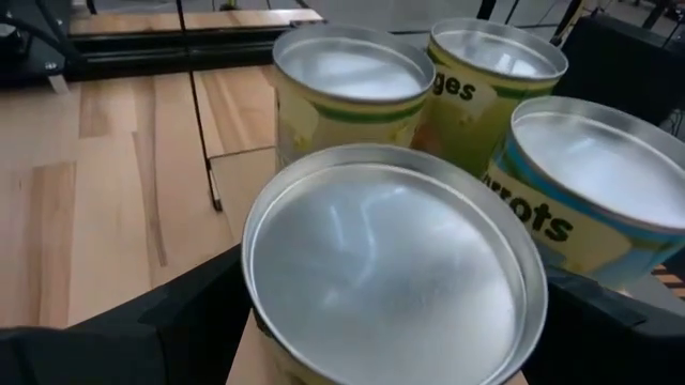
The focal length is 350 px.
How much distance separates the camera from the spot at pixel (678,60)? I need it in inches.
58.3
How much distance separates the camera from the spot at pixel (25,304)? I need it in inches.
7.7
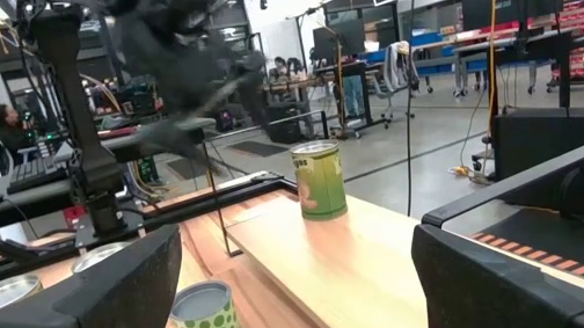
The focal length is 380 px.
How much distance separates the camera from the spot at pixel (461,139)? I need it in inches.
152.5
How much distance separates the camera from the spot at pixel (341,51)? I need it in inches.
173.3
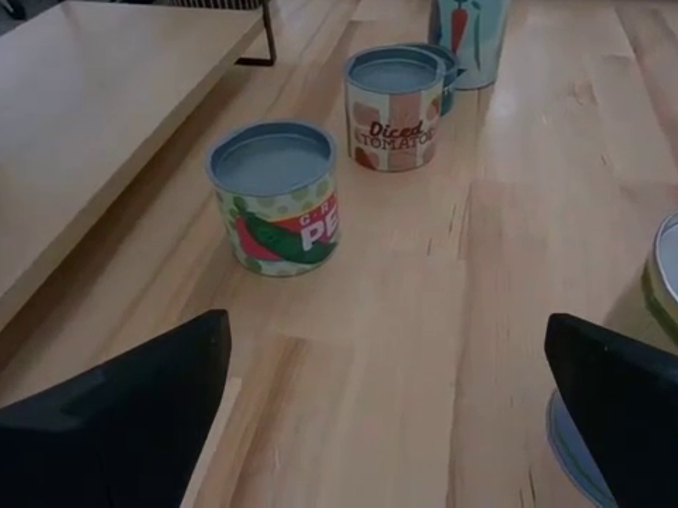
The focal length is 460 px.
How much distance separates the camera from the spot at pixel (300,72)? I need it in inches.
16.3
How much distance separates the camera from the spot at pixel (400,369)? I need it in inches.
8.2
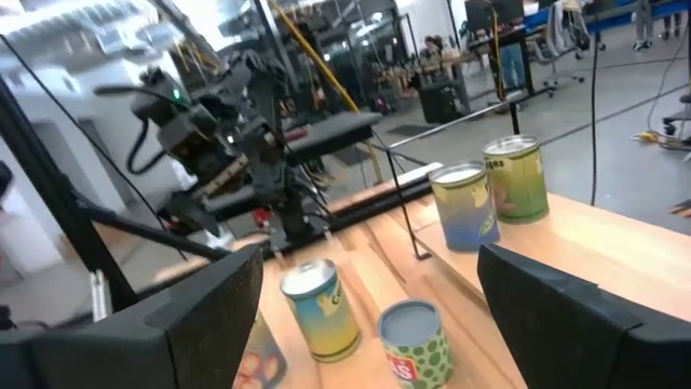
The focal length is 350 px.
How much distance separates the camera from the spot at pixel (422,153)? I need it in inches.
150.3
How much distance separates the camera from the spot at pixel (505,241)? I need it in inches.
16.9
